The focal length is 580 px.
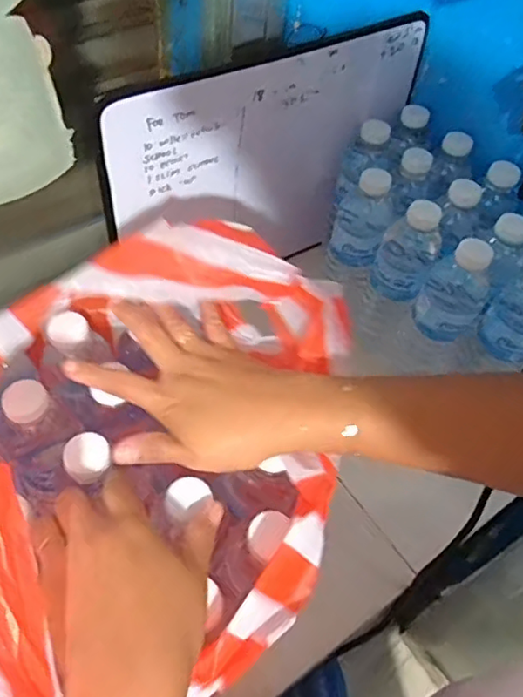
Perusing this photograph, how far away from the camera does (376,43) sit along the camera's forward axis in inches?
23.51

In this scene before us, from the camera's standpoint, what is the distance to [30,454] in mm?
439

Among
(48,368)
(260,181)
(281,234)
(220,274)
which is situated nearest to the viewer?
(220,274)

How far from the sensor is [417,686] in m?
1.26

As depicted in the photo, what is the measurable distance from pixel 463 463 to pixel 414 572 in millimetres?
247

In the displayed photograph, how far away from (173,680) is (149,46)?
743 millimetres

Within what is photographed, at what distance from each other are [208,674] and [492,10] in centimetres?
62.3

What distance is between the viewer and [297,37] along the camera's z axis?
542 mm

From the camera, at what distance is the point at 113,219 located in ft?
1.87

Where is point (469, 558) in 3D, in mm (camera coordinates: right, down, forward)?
(349, 353, 1026)

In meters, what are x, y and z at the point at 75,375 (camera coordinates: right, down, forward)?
(-0.131, 0.019, 0.403)

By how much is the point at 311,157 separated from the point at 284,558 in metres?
0.48

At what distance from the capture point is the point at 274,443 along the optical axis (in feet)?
1.23

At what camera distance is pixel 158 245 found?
401 mm

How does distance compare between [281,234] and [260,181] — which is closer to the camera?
[260,181]

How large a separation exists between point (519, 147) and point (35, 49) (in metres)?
0.48

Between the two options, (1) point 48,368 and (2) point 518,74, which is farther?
(2) point 518,74

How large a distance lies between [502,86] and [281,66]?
9.23 inches

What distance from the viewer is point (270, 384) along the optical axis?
37.7cm

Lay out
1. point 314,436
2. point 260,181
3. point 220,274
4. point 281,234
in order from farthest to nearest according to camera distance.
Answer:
1. point 281,234
2. point 260,181
3. point 220,274
4. point 314,436

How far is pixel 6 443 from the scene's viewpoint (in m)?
0.43

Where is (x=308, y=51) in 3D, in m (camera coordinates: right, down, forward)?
(0.046, -0.293, 0.556)

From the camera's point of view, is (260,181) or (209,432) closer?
(209,432)
